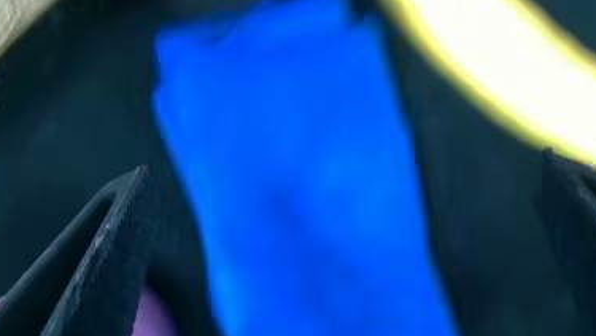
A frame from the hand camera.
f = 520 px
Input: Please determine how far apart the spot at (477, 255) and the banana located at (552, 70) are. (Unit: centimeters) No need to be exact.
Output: approx 9cm
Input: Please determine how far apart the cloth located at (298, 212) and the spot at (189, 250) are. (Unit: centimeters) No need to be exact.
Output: approx 6cm
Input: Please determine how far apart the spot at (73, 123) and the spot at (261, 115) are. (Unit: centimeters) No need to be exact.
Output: approx 9cm
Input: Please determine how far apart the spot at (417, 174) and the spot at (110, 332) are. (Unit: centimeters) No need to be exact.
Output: approx 17cm
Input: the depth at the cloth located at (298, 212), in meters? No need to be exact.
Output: Depth: 0.20m.
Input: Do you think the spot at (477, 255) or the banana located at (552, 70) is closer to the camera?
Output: The banana located at (552, 70).
